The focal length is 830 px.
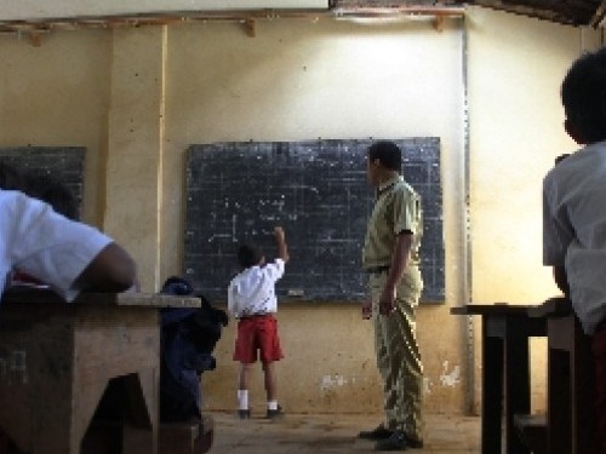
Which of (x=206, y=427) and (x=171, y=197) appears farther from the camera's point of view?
(x=171, y=197)

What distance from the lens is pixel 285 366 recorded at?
623 centimetres

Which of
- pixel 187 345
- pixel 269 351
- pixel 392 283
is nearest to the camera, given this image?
pixel 187 345

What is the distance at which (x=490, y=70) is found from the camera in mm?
6327

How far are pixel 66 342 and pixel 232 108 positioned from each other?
525 centimetres

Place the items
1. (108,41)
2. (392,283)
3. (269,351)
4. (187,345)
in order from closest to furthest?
(187,345), (392,283), (269,351), (108,41)

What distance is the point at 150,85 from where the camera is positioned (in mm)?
6537

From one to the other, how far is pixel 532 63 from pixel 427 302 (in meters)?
1.98

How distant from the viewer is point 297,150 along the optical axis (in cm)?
637

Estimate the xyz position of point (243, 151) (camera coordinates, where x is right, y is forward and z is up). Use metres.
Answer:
(-0.47, 6.43, 0.59)

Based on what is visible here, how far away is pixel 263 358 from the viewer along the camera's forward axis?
5687mm

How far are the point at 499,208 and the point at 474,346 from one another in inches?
41.0

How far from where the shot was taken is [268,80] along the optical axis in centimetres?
654

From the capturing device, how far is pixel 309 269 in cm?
622

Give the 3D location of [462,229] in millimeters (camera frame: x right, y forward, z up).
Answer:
(1190, 6201, -18)

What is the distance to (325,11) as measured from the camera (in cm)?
650

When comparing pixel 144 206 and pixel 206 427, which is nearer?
pixel 206 427

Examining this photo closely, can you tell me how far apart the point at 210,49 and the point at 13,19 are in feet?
5.32

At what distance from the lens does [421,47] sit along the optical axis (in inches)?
254

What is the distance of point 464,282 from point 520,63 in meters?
1.72

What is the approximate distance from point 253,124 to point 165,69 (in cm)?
86

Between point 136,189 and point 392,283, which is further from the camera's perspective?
point 136,189

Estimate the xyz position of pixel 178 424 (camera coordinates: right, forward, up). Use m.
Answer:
(-0.33, 2.19, -0.52)
